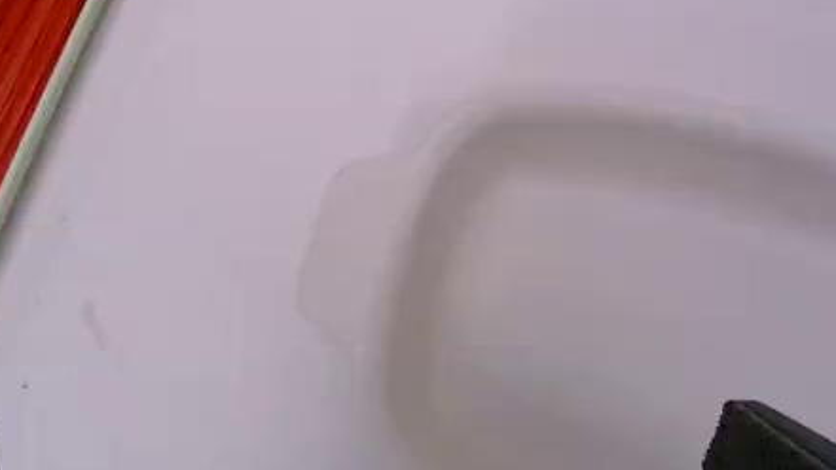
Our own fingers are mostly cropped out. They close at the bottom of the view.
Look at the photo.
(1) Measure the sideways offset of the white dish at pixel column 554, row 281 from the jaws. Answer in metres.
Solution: 0.069 metres right
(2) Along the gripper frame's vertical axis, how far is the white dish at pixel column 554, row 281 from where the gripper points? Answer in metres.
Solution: 0.074 metres down
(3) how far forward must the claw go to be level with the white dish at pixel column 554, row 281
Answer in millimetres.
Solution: 149 millimetres
